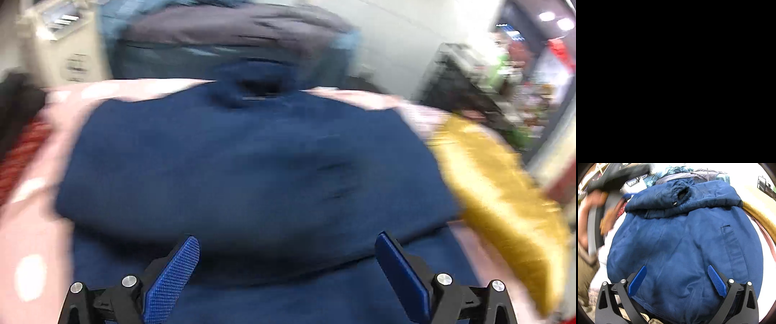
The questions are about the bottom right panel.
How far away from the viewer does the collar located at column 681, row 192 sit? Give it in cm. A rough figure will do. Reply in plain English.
The depth of the collar located at column 681, row 192 is 23cm.
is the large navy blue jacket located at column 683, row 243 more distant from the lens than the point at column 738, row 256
Yes.
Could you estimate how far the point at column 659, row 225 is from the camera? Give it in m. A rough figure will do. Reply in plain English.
Looking through the camera, the point at column 659, row 225 is about 0.25m away.
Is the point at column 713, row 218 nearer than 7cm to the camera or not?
No.
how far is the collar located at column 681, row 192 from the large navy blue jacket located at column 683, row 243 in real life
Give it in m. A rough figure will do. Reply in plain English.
A string stretched from the large navy blue jacket located at column 683, row 243 to the collar located at column 681, row 192 would measure 0.20m.
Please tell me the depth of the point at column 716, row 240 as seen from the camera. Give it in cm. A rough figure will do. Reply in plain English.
Seen from the camera, the point at column 716, row 240 lies at a depth of 13cm.
